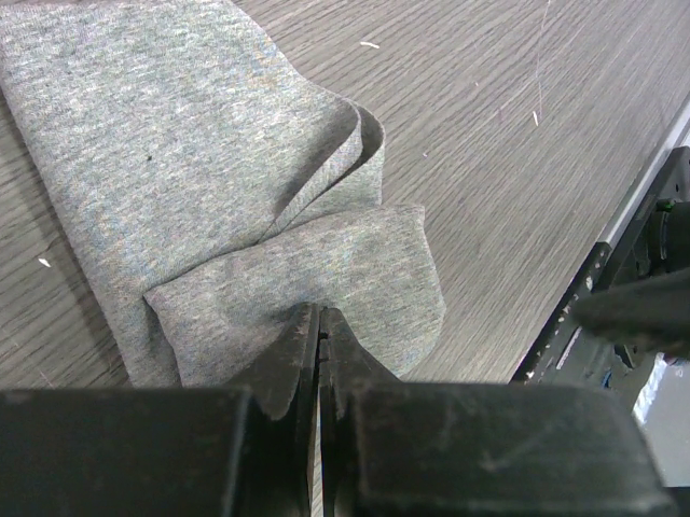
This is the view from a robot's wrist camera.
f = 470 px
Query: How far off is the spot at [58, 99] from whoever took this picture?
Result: 11.2 centimetres.
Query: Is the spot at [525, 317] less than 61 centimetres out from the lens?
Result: Yep.
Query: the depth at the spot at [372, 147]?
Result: 17.2 centimetres.
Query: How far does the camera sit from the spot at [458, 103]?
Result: 22.4 centimetres.
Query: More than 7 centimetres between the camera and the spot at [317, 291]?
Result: Yep.
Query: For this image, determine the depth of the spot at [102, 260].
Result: 11.7 centimetres.
